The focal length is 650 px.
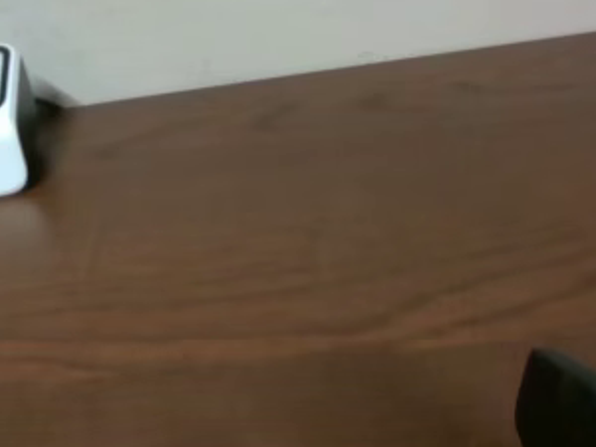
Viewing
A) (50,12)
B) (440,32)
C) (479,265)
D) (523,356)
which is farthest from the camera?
(440,32)

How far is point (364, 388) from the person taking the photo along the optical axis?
0.30m

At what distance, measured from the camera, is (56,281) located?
379 mm

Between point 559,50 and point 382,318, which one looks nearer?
point 382,318

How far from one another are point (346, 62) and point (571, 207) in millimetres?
260

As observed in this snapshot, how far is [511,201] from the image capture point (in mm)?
411

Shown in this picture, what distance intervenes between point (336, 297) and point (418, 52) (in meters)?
0.32

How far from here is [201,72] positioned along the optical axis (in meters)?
0.58

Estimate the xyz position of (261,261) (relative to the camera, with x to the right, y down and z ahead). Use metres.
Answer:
(-0.023, 0.022, 0.381)

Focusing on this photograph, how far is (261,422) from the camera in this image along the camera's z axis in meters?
0.29

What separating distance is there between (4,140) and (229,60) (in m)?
0.22

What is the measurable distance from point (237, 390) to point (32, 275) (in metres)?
0.17

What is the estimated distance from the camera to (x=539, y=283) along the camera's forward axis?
13.82 inches

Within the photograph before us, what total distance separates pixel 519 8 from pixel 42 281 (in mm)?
456

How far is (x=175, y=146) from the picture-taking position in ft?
1.67

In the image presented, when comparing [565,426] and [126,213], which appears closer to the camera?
[565,426]

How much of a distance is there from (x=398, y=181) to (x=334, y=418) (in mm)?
190

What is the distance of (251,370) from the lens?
1.035ft

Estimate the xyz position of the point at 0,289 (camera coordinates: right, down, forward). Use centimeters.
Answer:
(-18.4, 4.2, 37.8)

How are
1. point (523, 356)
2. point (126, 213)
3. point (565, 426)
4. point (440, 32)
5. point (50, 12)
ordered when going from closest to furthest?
point (565, 426) < point (523, 356) < point (126, 213) < point (50, 12) < point (440, 32)

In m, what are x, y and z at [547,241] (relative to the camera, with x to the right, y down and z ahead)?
(0.131, 0.009, 0.377)

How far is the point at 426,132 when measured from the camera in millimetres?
489

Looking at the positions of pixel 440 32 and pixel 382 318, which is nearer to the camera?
pixel 382 318
